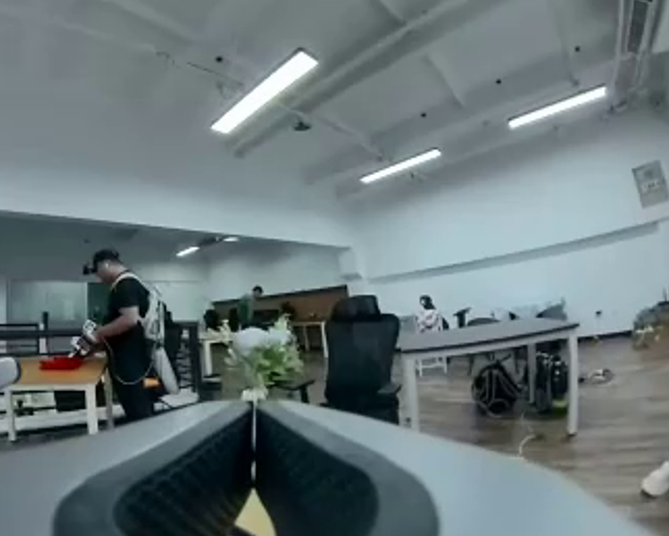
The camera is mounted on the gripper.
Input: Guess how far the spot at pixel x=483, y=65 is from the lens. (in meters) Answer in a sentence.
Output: From the viewpoint of this photo, the spot at pixel x=483, y=65 is 3.06 meters away.
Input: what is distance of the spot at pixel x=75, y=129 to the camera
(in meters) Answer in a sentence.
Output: The distance between the lens and the spot at pixel x=75, y=129 is 2.43 meters.
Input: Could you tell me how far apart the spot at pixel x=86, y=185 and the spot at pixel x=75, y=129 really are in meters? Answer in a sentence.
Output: The distance separating the spot at pixel x=86, y=185 and the spot at pixel x=75, y=129 is roughly 0.69 meters.
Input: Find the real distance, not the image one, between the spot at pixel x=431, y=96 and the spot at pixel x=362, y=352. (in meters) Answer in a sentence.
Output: Going straight from the spot at pixel x=431, y=96 to the spot at pixel x=362, y=352 covers 3.22 meters.
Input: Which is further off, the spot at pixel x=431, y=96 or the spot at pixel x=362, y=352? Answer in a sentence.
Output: Of the spot at pixel x=431, y=96 and the spot at pixel x=362, y=352, the one sitting further away is the spot at pixel x=431, y=96.
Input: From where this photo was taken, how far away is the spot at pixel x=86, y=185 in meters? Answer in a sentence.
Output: The range from the camera to the spot at pixel x=86, y=185 is 2.50 meters.
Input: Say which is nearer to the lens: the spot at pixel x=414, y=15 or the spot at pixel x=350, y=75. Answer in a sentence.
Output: Between the spot at pixel x=414, y=15 and the spot at pixel x=350, y=75, the one that comes first in depth is the spot at pixel x=414, y=15.
